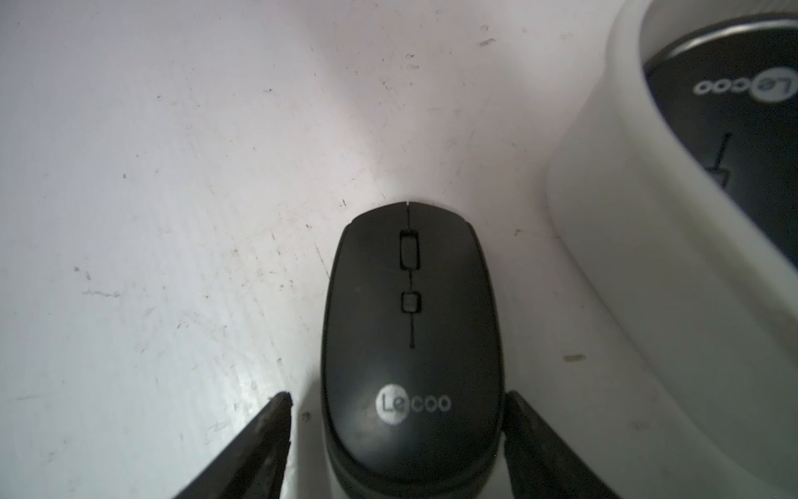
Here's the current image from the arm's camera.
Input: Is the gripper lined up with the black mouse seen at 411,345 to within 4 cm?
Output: yes
